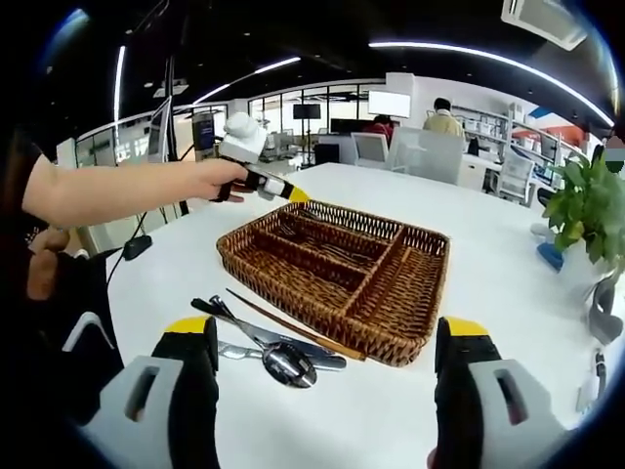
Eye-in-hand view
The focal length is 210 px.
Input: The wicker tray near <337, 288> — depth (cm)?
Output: 29.7cm
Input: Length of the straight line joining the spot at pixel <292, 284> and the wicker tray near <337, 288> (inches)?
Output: 2.7in
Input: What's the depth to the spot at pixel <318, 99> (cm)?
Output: 496.9cm
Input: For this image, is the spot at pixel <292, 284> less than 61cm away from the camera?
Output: yes
